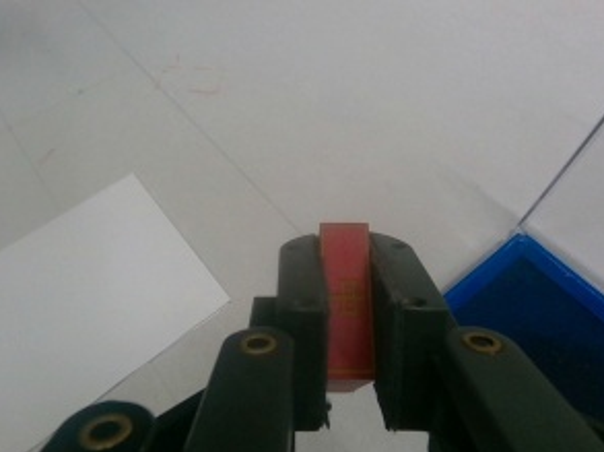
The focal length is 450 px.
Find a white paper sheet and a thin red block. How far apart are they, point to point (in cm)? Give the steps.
White paper sheet: at (21, 341), depth ≈ 20.6 cm
Thin red block: at (347, 300), depth ≈ 9.5 cm
Offset in the image plane ≈ 14.3 cm
Depth offset = 20.6 − 9.5 = 11.1 cm
Total distance = √(offset in the image plane² + depth offset²) = √(14.3² + 11.1²) = 18.1 cm
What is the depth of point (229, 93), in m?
0.283
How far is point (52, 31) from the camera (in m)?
0.333
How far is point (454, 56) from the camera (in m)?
0.288
